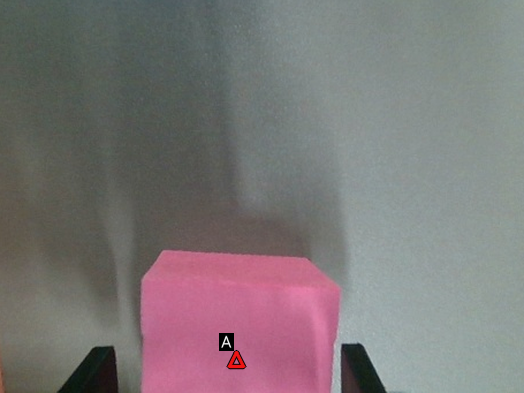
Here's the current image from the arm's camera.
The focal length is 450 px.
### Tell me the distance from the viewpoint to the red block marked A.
5.0 inches

